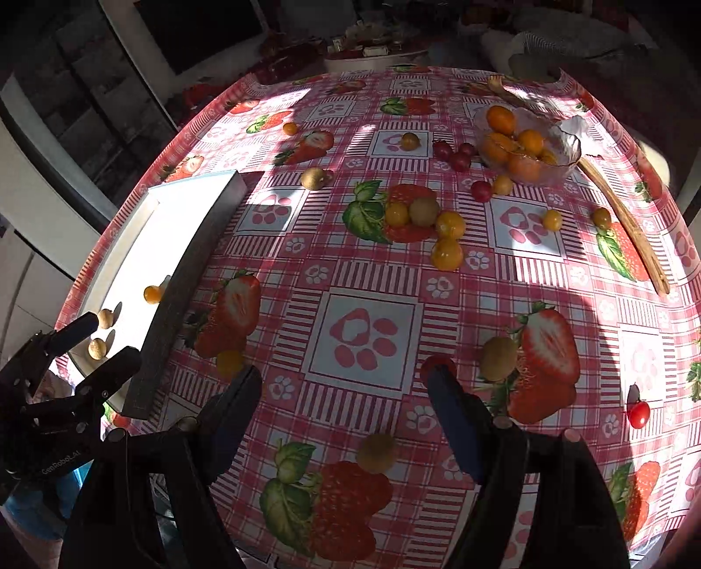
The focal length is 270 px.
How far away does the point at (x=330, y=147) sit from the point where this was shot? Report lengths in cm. I'd estimate 30.4 cm.
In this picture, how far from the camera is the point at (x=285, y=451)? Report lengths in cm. The point at (x=285, y=451) sits about 15.8 cm away.
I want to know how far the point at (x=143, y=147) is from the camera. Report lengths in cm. Roughly 131.9 cm.
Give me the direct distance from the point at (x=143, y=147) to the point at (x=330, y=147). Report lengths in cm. Close to 198.4 cm.
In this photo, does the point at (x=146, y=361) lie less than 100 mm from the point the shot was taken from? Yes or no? No
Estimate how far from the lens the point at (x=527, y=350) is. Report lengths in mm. Estimated at 151 mm.
